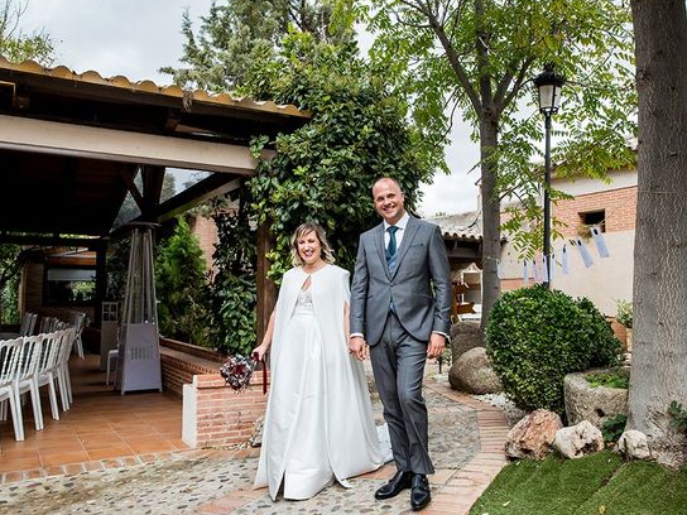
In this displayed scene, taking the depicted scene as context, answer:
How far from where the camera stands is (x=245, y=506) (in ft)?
11.4

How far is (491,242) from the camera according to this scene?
26.6ft

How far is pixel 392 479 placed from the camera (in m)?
3.50

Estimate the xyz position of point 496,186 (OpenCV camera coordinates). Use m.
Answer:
(2.00, -0.93, 7.57)

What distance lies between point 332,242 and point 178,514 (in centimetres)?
318

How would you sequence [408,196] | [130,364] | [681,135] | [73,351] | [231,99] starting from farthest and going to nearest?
[73,351]
[130,364]
[408,196]
[231,99]
[681,135]

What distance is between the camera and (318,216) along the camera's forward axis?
5.63 m

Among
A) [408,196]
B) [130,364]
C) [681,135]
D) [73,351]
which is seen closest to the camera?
[681,135]

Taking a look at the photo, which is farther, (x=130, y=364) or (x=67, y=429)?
(x=130, y=364)

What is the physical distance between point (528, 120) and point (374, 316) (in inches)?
248

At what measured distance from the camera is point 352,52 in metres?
6.57

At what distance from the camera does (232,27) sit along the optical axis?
63.9 ft

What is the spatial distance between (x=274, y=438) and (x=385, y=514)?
859 millimetres

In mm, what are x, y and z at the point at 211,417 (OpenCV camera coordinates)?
(-1138, 1376, 5030)

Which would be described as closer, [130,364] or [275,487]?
[275,487]

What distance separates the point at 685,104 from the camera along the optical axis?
136 inches

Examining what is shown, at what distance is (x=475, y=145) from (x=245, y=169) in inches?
218

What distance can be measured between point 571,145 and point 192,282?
23.3ft

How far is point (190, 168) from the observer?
18.1 ft

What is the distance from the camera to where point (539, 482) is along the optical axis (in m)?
3.32

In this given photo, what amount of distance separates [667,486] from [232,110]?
14.1 ft

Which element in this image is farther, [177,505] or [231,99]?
[231,99]

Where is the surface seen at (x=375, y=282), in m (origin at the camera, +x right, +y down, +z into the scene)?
(0.19, 0.15, 3.49)
